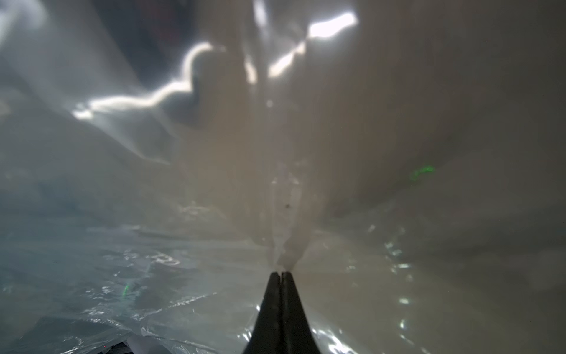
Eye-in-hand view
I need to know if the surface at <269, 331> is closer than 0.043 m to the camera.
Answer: No.
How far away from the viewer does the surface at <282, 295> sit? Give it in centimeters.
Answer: It's roughly 7.8 cm from the lens.
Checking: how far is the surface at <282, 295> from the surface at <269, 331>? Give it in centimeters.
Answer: Roughly 1.6 cm in a straight line.
